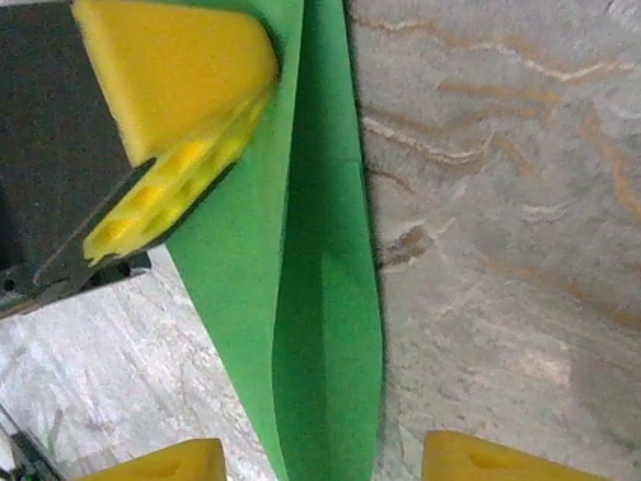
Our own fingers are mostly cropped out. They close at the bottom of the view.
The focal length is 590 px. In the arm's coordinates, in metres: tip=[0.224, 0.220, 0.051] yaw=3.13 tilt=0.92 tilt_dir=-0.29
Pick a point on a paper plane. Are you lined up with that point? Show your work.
Paper plane: at (319, 256)
Spot straight below the gripper: (470, 391)
Error right in the picture ~ -0.041 m
Error up in the picture ~ 0.021 m
Picture right, in the arm's axes = (cos(yaw), sin(yaw)) = (cos(3.13), sin(3.13)) = (-1.000, 0.012)
Picture up, in the arm's axes = (-sin(yaw), cos(yaw)) = (-0.012, -1.000)
Move = error right * picture right + error up * picture up = -0.041 * (-1.000, 0.012) + 0.021 * (-0.012, -1.000) = (0.041, -0.021) m
Goal = tip + move = (0.224, 0.220) + (0.041, -0.021) = (0.265, 0.199) m
Distance to move = sqrt(0.041**2 + (-0.021)**2) = 0.046 m
Lined up (within 0.02 m)? 0.046 >= 0.02, so no
